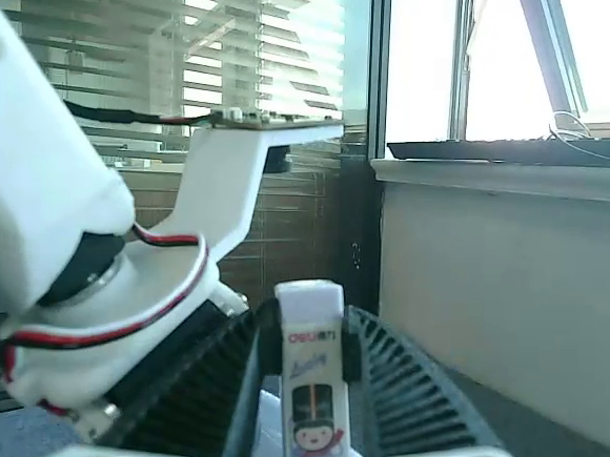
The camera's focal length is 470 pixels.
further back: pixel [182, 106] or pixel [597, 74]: Pixel [597, 74].
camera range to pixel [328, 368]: 4.8 inches.
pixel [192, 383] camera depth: 3.7 inches.
